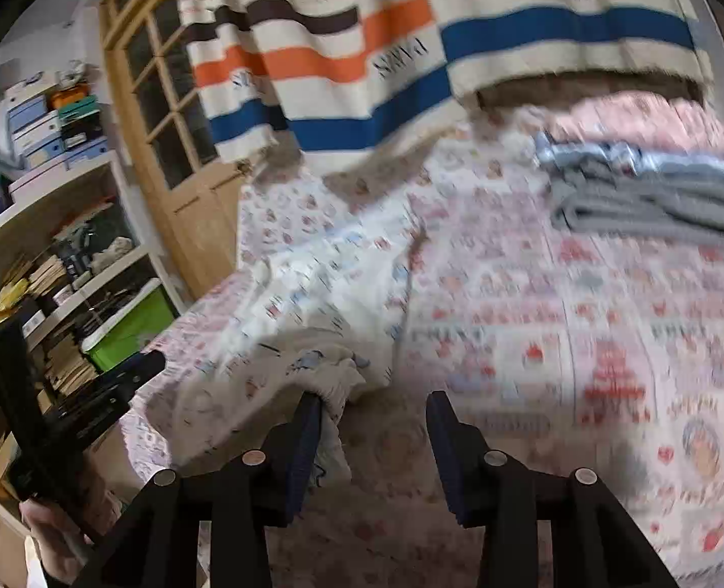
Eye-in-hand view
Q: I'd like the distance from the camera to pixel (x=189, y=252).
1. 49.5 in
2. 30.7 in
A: 1
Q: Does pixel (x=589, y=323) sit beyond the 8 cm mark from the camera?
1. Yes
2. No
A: 1
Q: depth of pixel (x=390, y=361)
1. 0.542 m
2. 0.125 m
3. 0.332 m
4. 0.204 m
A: 4
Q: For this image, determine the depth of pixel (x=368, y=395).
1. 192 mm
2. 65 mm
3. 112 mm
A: 1
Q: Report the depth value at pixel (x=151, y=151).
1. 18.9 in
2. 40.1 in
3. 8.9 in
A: 2
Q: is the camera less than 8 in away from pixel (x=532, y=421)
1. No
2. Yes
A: 2
